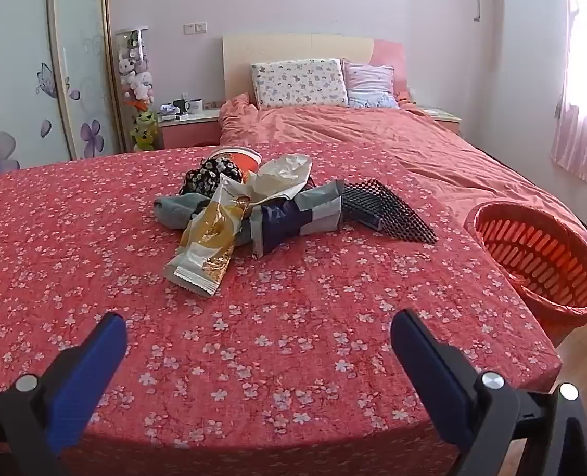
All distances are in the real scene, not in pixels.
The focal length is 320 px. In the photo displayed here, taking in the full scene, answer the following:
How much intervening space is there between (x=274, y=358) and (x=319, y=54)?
94.31 inches

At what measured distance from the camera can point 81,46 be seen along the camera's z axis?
1384 millimetres

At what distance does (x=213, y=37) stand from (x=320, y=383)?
8.014 ft

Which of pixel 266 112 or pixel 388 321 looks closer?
pixel 388 321

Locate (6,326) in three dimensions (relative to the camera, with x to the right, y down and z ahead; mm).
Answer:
(-276, 91, 209)

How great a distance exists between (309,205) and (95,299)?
0.237 meters

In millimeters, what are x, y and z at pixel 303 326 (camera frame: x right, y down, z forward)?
(9, 73, 258)

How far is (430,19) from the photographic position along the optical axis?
213.7cm

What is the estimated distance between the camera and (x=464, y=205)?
969 mm

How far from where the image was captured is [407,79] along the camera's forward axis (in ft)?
7.969

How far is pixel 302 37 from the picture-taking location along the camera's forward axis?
2041 millimetres

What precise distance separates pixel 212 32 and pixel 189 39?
180 mm

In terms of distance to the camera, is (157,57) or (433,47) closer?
(157,57)

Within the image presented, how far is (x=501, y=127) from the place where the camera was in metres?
2.507

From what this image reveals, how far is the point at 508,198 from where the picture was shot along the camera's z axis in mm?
1055

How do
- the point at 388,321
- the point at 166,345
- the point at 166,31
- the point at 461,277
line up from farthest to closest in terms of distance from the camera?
the point at 166,31 → the point at 461,277 → the point at 388,321 → the point at 166,345

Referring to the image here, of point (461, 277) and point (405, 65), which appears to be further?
point (405, 65)

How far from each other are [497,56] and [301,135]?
2477 millimetres

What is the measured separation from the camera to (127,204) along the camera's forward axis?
0.414 m

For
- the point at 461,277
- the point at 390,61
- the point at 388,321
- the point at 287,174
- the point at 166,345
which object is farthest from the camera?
the point at 390,61

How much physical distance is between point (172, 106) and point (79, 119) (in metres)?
0.695

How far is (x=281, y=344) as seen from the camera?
0.241m

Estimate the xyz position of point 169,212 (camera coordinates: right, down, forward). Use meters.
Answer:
(-0.144, -0.029, 0.352)
